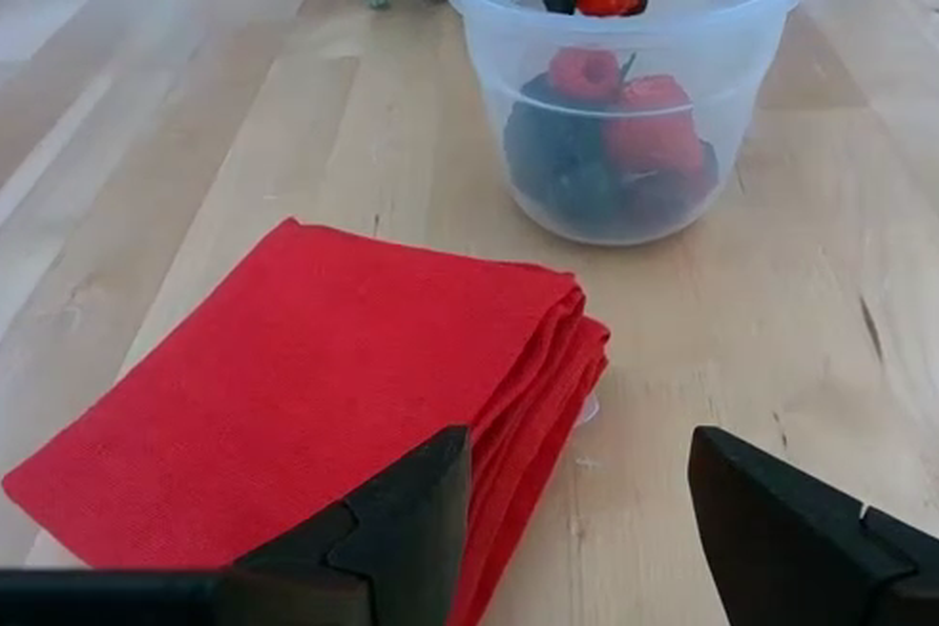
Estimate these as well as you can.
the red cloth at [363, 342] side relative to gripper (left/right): Left.
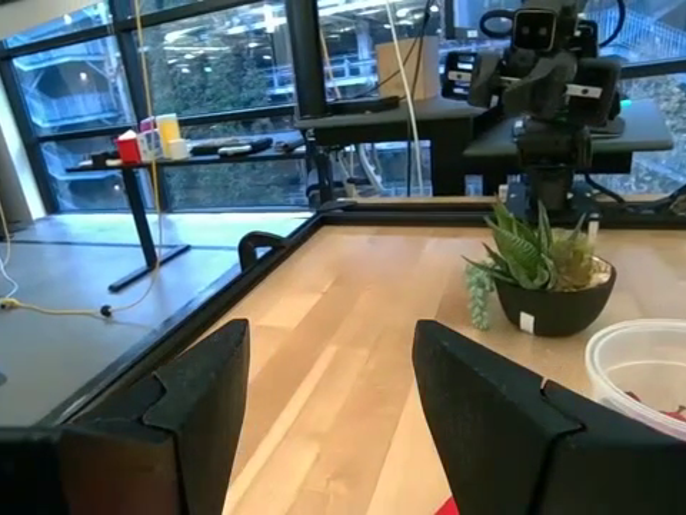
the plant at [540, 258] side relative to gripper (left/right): Right.
